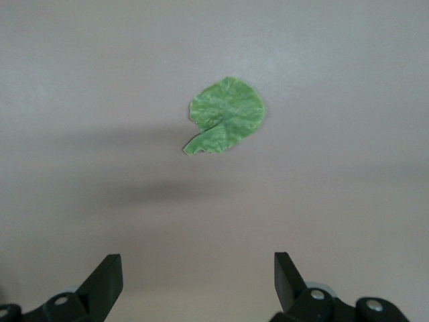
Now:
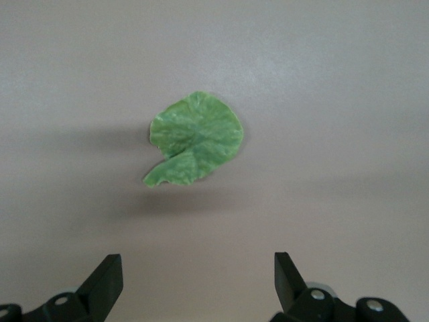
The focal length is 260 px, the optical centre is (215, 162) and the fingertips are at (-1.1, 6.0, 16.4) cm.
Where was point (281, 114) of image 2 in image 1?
[295, 95]
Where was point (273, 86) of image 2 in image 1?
[289, 72]
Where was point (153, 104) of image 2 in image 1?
[191, 88]
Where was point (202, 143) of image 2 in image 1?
[231, 119]
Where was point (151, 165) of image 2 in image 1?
[189, 137]
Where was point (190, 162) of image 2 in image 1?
[221, 133]
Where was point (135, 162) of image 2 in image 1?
[176, 135]
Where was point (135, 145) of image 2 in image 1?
[176, 121]
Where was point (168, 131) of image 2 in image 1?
[204, 109]
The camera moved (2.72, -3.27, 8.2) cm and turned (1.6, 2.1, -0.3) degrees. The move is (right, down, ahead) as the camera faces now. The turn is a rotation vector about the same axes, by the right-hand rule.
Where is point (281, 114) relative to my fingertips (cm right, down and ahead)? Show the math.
Same point in image 1: (295, 95)
Lens distortion: small, but the parallax is too slight for a reliable depth
Depth: about 33.3 cm
Right of the camera = (x - centre x) * depth / focal length = (281 - 215) * 33.3 / 260 = 8.5 cm
Down from the camera = (y - centre y) * depth / focal length = (114 - 162) * 33.3 / 260 = -6.1 cm
From the fingertips = (right, down, depth) - fingertips = (8.5, -6.1, 33.3) - (-1.1, 6.0, 16.4) = (9.6, -12.1, 16.9) cm
Would the fingertips close on that exact spot? no
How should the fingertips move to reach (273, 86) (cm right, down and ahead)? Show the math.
Same point in image 1: (289, 72)
Lens distortion: small
Without the rotation = (289, 72) rotated by (-1.6, -2.1, 0.3) degrees = (279, 81)
Parallax in x = 279 - 273 = 6 px, too small to triangulate
Depth: about 32.4 cm
Right of the camera = (x - centre x) * depth / focal length = (273 - 215) * 32.4 / 260 = 7.2 cm
Down from the camera = (y - centre y) * depth / focal length = (86 - 162) * 32.4 / 260 = -9.5 cm
From the fingertips = (right, down, depth) - fingertips = (7.2, -9.5, 32.4) - (-1.1, 6.0, 16.4) = (8.3, -15.5, 16.0) cm
Would the fingertips close on that exact spot? no
